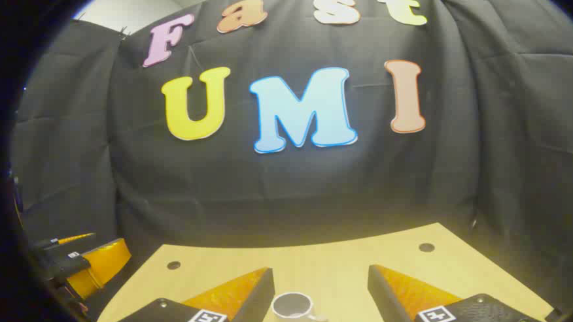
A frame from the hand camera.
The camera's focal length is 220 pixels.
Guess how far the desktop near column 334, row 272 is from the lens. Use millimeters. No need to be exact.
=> 498
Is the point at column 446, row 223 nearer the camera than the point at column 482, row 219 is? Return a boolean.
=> false
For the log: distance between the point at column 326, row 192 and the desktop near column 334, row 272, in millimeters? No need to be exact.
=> 306
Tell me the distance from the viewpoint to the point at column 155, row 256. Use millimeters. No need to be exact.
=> 608
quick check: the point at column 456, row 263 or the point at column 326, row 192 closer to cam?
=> point at column 456, row 263
